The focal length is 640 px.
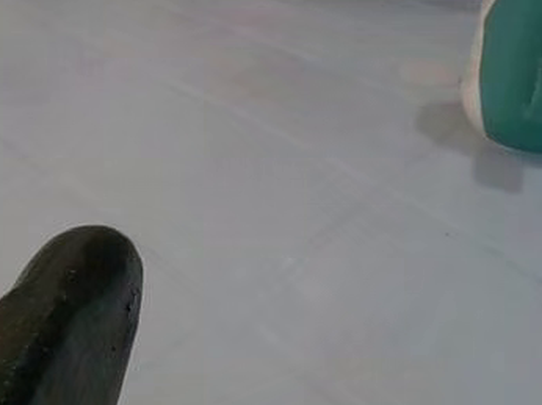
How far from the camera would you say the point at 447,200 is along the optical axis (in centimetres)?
28.4

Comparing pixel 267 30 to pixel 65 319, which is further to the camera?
pixel 267 30

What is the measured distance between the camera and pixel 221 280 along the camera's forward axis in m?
0.22

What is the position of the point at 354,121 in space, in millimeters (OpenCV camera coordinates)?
(47, -45, 352)

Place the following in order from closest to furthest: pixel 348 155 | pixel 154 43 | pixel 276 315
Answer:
1. pixel 276 315
2. pixel 348 155
3. pixel 154 43

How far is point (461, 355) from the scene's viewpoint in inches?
7.76

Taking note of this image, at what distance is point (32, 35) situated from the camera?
44.1 centimetres

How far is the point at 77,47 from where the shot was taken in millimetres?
426

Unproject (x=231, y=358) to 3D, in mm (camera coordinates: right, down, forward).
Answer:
(-12, 47, 189)

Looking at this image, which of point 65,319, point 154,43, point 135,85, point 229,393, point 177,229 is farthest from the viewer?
point 154,43

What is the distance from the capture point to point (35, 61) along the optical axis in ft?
1.30

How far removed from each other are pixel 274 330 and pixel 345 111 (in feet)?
0.63

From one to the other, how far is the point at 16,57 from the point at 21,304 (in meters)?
0.37

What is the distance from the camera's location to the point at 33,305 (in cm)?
7.4

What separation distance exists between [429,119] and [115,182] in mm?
184

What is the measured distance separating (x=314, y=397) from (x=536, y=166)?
20.6cm

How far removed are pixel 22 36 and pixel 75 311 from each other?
0.41 metres

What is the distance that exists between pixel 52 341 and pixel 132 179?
215 mm

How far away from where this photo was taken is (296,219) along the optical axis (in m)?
0.26

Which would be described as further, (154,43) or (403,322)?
(154,43)

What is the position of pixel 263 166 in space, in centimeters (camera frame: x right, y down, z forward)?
(-0.3, -1.7, 29.9)

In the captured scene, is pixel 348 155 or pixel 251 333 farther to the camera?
pixel 348 155

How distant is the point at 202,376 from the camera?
7.18 inches
